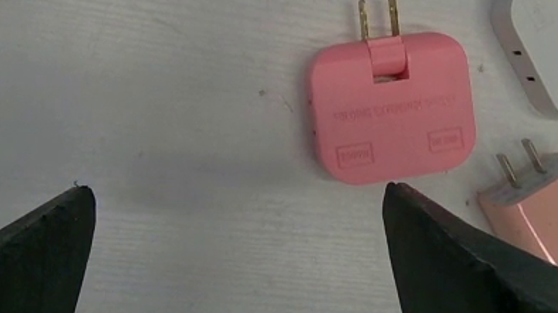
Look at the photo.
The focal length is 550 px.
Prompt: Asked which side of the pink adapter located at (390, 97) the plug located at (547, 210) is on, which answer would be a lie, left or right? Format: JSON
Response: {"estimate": "left"}

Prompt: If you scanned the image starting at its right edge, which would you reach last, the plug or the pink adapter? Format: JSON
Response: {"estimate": "the pink adapter"}

